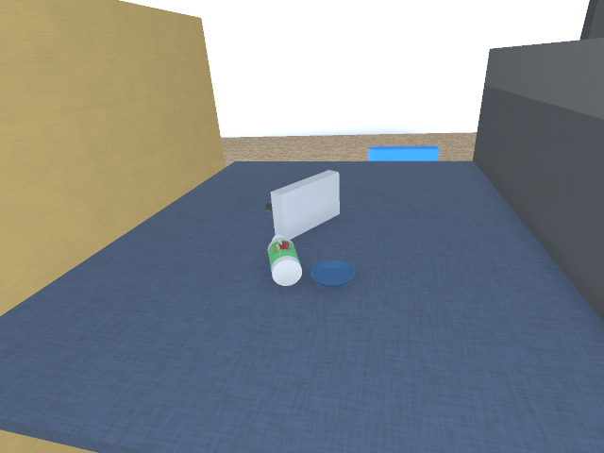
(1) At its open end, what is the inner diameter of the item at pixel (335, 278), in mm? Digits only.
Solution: 80
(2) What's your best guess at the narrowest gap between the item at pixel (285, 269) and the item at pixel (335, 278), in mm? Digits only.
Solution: 18
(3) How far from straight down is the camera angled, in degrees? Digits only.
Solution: 65
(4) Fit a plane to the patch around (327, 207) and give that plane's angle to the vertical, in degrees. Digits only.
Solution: 0
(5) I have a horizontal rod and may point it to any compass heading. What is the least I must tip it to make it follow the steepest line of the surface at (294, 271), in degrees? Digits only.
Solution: 90
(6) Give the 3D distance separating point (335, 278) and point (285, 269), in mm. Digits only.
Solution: 97
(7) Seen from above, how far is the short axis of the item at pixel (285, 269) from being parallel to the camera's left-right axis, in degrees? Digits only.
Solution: 8
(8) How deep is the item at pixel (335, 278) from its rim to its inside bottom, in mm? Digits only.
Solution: 12
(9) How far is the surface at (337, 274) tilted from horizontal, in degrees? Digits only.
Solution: 0
